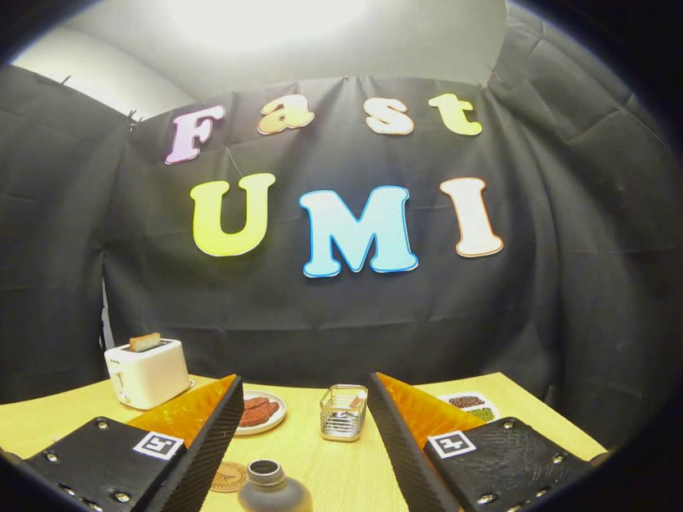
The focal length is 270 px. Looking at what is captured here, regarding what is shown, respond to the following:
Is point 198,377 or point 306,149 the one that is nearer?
point 198,377

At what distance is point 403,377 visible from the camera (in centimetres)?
69.8

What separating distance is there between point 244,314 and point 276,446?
1.678 feet

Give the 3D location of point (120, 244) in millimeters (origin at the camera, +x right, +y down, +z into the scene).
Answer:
(-935, -78, 864)

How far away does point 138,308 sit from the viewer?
809 mm

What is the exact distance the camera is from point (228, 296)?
0.783 meters

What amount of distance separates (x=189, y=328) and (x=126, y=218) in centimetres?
64.6

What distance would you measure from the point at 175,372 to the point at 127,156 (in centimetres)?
123.8

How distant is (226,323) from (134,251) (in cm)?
55.6

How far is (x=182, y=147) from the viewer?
93.5cm

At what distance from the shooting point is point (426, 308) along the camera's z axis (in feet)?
2.391

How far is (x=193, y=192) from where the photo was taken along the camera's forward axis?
86.3 cm

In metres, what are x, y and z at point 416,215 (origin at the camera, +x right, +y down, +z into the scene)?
(0.227, -0.140, 0.784)

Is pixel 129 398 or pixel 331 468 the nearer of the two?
pixel 331 468

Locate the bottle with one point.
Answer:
(276, 505)

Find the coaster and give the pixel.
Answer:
[229, 477]

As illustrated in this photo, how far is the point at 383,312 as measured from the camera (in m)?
0.738

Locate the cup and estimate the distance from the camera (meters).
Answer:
(343, 414), 0.375 meters

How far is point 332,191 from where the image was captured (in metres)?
0.816
